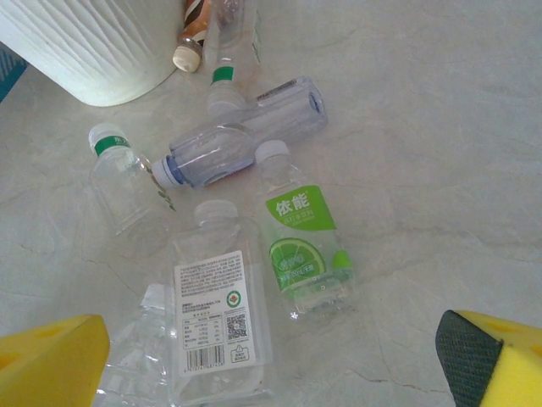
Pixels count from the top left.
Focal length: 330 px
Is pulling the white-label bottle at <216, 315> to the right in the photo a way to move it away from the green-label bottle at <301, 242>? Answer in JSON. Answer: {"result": "no"}
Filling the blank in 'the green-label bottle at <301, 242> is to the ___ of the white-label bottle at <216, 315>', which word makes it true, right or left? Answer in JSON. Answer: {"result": "right"}
